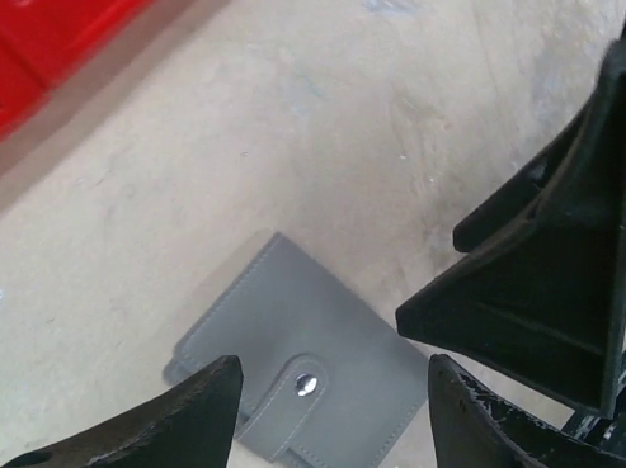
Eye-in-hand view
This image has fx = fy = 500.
[request] How long is the narrow grey strap near <296, 392> at its longest point, in mm? Tell me briefly.
[reply] Around 49 mm, longest side.
[request] What's the z-distance of the narrow grey strap near <296, 392> from the camera, in mm? Tell me briefly.
[reply] 228 mm from the camera.
[request] Would the narrow grey strap near <296, 392> go between two walls 51 mm apart?
[reply] yes
